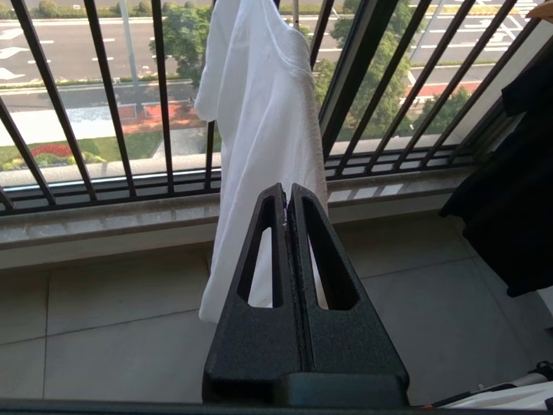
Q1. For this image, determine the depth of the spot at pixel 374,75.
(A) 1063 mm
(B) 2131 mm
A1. A

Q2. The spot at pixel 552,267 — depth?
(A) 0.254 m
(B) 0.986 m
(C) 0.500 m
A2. B

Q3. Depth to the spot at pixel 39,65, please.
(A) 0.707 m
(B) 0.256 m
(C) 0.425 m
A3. A

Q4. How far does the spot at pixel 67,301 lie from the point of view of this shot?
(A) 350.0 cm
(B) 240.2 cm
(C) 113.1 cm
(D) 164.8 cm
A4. C

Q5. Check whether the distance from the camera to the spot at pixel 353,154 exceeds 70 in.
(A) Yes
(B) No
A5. B

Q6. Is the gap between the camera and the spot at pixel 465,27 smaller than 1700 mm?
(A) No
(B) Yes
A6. B

